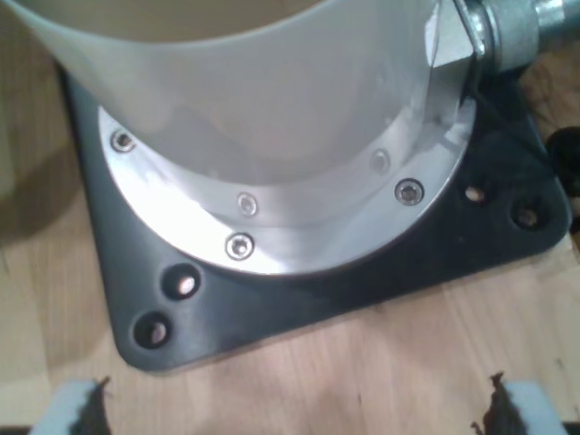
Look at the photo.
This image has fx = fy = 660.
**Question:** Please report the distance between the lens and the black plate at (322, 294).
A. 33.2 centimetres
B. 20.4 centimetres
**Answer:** B. 20.4 centimetres

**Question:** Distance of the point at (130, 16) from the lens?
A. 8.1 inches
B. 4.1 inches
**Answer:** B. 4.1 inches

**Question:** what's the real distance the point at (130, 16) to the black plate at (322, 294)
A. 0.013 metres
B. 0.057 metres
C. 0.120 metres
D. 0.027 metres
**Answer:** C. 0.120 metres

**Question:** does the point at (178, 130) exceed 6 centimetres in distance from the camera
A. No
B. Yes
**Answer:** B. Yes

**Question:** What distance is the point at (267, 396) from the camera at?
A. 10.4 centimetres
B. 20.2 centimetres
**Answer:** B. 20.2 centimetres

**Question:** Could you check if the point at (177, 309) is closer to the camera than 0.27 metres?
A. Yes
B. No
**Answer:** A. Yes

